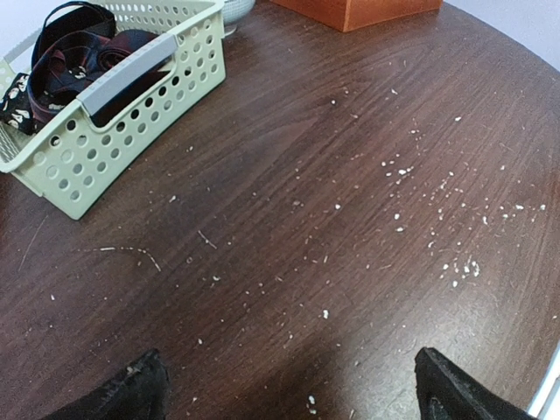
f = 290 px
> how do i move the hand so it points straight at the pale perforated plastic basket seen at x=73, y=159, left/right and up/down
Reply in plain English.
148 mm left and 56 mm up.
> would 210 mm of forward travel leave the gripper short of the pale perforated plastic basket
No
